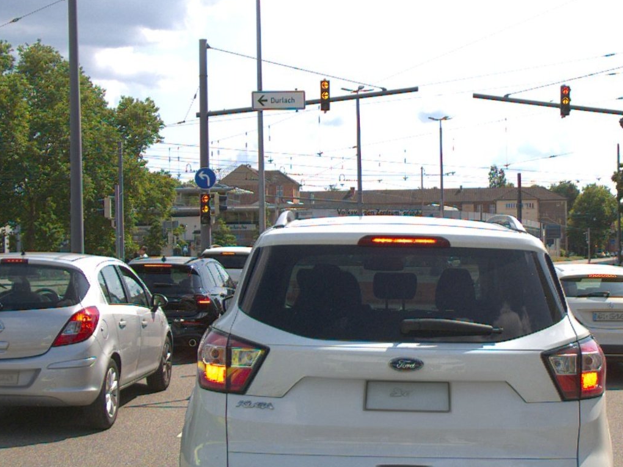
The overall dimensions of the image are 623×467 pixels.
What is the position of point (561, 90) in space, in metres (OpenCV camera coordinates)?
(7.11, -3.89, 27.87)

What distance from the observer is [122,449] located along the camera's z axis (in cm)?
782

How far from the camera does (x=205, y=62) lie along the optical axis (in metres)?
28.0

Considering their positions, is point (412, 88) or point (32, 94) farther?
point (32, 94)

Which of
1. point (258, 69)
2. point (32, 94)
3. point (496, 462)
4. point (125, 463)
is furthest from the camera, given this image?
point (32, 94)

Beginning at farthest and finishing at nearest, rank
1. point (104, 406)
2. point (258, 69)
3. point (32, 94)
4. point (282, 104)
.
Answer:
point (32, 94), point (258, 69), point (282, 104), point (104, 406)

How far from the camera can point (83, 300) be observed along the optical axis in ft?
27.5

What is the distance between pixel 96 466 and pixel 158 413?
2.48 meters

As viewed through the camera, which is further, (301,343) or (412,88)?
(412,88)

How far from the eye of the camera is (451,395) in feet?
11.9

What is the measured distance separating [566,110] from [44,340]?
2220 cm

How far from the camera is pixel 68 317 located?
8318 mm

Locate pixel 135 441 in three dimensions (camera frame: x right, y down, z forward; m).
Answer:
(-1.43, 1.62, 8.07)

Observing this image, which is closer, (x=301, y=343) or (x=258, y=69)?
(x=301, y=343)

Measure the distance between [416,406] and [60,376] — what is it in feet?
17.0

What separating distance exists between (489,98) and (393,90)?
3937 mm

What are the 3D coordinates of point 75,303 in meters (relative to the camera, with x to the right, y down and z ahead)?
(-1.96, 0.56, 8.30)

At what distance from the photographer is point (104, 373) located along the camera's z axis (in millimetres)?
8387

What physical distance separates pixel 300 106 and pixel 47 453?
21.0 m

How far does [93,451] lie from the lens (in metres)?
7.67

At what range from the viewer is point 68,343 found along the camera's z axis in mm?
8312

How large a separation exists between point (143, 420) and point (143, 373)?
71cm

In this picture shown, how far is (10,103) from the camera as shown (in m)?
80.2
